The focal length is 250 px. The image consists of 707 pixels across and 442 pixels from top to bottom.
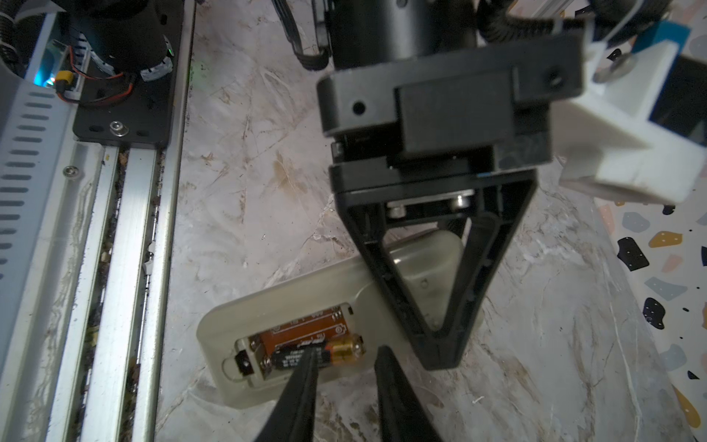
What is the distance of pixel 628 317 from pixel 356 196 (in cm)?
59.8

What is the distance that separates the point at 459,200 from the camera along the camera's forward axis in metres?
0.082

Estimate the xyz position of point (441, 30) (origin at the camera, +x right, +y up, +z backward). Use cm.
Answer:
(2.9, 5.5, -7.7)

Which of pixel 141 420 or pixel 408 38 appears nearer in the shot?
pixel 408 38

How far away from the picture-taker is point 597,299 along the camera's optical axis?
0.404m

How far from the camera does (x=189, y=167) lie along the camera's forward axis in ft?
0.835

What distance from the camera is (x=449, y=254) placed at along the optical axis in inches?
4.17

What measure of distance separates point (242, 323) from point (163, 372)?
0.150 meters

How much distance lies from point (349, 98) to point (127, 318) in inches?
9.91

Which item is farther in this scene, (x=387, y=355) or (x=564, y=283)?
(x=564, y=283)

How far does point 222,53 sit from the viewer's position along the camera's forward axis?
0.311m

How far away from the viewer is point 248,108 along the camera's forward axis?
299mm

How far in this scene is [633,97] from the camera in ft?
0.295

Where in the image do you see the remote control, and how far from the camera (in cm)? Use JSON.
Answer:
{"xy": [306, 302], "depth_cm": 10.9}

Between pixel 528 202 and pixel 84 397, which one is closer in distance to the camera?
pixel 528 202

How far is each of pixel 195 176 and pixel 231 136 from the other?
5.9cm

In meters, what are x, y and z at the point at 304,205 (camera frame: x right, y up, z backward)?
(-0.049, 0.014, -0.284)

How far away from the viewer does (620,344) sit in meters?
0.389
